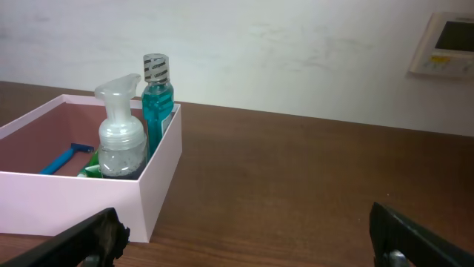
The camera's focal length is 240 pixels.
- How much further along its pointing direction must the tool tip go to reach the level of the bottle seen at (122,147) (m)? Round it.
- Approx. 0.13 m.
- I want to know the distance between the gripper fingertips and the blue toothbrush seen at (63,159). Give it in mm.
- That's about 385 mm.
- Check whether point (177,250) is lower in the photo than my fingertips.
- Yes.
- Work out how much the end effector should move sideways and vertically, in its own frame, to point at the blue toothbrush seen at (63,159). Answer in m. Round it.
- Move 0.27 m to the left and 0.12 m down.
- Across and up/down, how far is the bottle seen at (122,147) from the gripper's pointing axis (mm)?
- To center the bottle seen at (122,147) on the tool axis, the gripper moves 110 mm to the left and 39 mm down.
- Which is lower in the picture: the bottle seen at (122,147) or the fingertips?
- The fingertips are lower in the picture.
